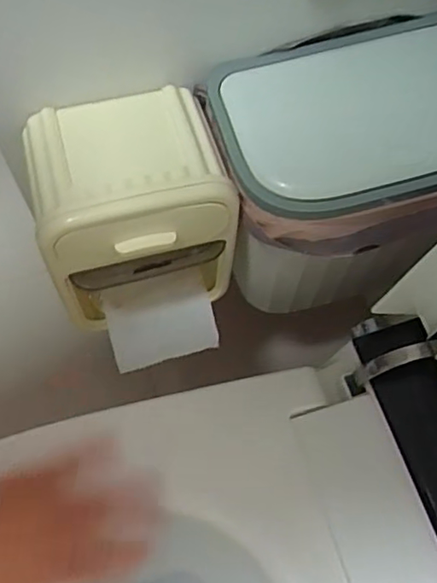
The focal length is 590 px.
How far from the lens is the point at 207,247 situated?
516 mm

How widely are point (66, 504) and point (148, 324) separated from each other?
0.795 feet

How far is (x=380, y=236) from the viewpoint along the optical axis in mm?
511

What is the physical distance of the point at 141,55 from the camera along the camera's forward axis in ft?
1.536

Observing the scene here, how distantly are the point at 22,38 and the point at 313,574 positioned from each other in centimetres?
44.8

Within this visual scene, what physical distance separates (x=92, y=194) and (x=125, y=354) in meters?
0.208

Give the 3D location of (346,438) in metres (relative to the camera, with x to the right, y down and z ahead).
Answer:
(0.107, 0.123, 0.499)

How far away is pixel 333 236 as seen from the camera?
487 mm

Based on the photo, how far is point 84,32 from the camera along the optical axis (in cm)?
43.7

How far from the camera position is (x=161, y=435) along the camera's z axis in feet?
1.519

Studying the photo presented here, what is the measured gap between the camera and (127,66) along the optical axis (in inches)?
18.60

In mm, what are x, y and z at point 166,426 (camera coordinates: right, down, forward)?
(-41, 106, 466)

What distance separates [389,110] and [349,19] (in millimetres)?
89

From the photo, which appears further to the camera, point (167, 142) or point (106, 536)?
point (167, 142)

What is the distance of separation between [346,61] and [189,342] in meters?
0.298

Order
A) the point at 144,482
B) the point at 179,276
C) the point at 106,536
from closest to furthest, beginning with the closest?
the point at 106,536
the point at 144,482
the point at 179,276

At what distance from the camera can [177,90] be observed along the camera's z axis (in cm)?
50.4

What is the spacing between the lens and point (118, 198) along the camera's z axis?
0.440 meters

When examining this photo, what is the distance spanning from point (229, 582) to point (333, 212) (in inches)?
17.04

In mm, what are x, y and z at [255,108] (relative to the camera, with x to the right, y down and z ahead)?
(32, -157, 509)

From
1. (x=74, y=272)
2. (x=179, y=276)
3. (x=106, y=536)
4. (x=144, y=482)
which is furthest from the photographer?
(x=179, y=276)

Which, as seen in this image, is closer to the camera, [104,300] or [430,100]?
[430,100]

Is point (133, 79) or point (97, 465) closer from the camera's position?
point (97, 465)
